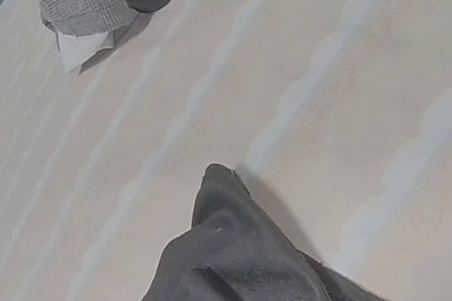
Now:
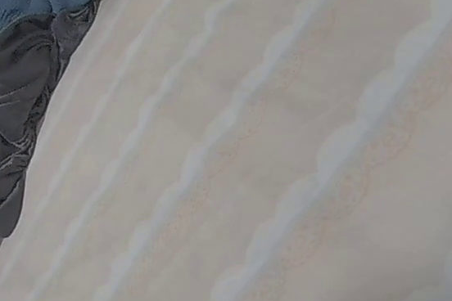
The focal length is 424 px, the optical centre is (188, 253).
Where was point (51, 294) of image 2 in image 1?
out of view
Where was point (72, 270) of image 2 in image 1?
out of view
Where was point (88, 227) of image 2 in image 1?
out of view
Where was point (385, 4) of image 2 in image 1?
out of view
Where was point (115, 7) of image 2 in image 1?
out of view
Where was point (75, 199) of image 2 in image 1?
out of view
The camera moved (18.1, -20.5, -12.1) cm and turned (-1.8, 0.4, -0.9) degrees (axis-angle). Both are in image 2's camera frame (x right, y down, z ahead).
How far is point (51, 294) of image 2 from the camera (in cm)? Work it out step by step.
Match in image 1: out of view, so can't triangulate
Depth by eye ≈ 34.1 cm
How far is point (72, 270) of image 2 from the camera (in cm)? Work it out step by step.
Match in image 1: out of view, so can't triangulate
Depth by eye ≈ 32.3 cm
